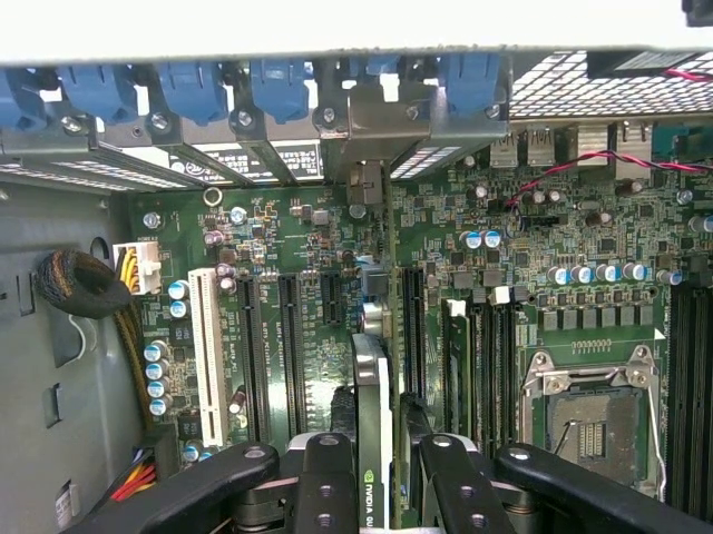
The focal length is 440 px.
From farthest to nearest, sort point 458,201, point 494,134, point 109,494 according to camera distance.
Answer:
point 458,201 > point 109,494 > point 494,134

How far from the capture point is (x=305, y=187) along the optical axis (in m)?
0.216

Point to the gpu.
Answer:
[373,473]

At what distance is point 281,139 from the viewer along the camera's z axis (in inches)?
4.33

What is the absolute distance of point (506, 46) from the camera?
0.069 m

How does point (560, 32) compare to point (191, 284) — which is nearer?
point (560, 32)

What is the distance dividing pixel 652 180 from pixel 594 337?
0.285ft

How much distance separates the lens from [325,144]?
0.120 meters

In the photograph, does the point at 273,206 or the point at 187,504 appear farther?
the point at 273,206

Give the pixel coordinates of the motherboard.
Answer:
(468,211)

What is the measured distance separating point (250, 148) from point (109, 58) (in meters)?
0.053

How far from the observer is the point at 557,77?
0.429 feet

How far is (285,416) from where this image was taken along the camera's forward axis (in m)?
0.225

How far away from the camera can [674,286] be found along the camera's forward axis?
0.230 meters

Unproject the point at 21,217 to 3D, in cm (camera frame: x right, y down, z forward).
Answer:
(-11.4, -1.9, 14.8)

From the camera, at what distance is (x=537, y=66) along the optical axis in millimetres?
119

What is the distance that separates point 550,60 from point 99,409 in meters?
0.214

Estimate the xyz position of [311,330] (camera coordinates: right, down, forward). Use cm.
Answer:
(-2.2, 3.0, 22.2)

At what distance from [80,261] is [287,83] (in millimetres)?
122
